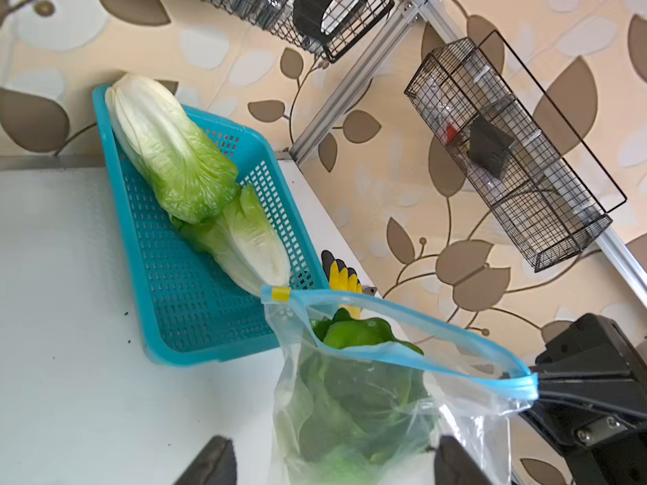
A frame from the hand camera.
> side-to-side offset of the blue basket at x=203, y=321 from fingertips
Roughly is fine.
left by 180 millimeters
